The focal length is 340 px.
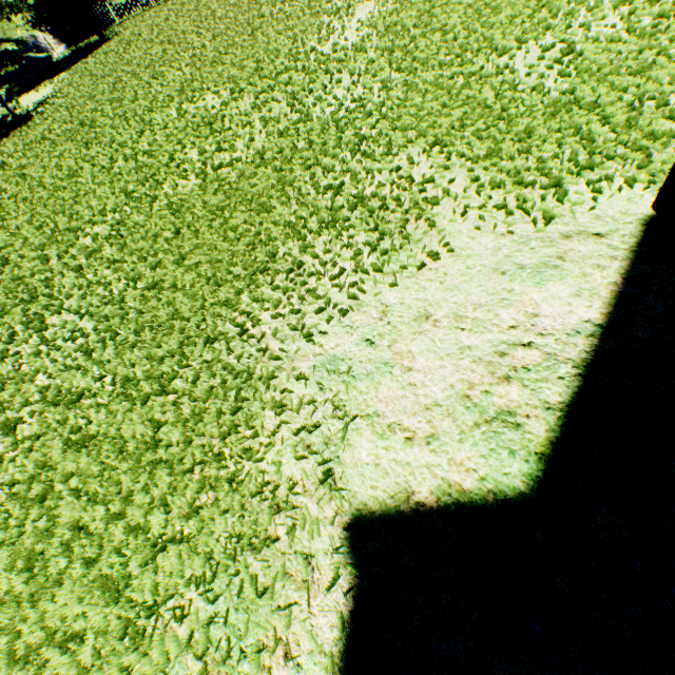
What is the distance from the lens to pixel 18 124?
1196 cm

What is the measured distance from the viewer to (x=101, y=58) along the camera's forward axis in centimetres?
1476

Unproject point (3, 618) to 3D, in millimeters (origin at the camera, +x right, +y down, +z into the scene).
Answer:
(-2332, 1963, 2357)

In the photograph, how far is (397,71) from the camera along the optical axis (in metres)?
5.58

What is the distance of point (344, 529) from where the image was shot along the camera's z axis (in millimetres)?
2119

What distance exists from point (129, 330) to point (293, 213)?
7.71ft

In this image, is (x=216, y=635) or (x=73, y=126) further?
(x=73, y=126)

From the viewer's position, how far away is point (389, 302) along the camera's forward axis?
3023 millimetres

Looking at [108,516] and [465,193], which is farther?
[465,193]

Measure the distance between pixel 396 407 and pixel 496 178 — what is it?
2.69 m

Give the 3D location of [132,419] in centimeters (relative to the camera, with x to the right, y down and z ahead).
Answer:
(-184, 73, 303)

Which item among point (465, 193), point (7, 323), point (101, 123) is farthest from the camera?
point (101, 123)

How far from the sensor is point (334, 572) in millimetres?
1985

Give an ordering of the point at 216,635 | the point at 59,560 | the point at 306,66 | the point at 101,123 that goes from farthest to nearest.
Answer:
the point at 101,123 → the point at 306,66 → the point at 59,560 → the point at 216,635

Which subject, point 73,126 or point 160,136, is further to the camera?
point 73,126

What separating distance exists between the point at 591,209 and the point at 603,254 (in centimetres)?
48

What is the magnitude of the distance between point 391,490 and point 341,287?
1.82m

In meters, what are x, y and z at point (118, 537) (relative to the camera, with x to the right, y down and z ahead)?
(-1.60, 1.46, 2.46)

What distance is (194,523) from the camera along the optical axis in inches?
92.0

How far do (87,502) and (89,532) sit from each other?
0.25 metres

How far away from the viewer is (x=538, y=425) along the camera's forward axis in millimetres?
2150

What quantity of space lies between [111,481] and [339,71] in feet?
23.8

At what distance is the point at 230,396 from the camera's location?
2.89 metres
